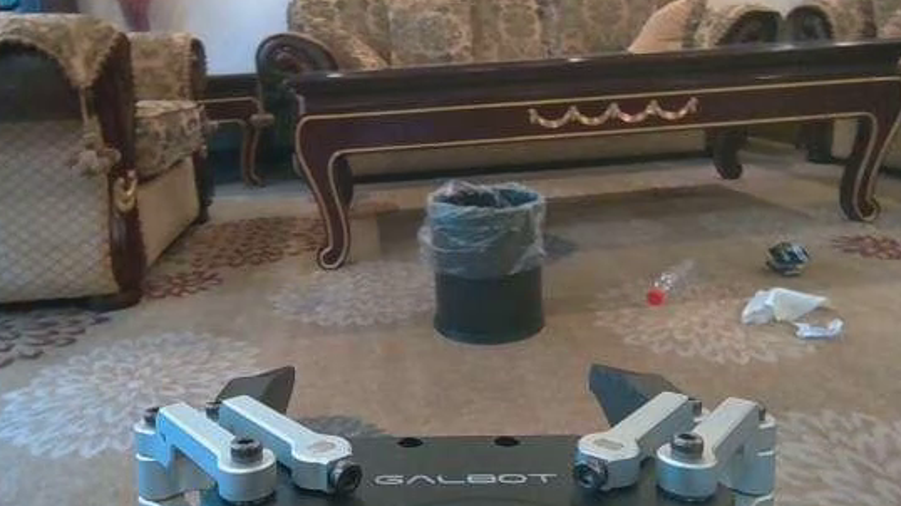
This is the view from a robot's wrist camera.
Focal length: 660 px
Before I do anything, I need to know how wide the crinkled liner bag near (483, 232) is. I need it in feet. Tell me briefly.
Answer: Somewhere near 0.8 ft.
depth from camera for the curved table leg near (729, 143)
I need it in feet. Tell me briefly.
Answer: About 8.4 ft.
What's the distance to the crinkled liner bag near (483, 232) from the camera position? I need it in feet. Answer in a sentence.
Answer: It's about 4.0 ft away.
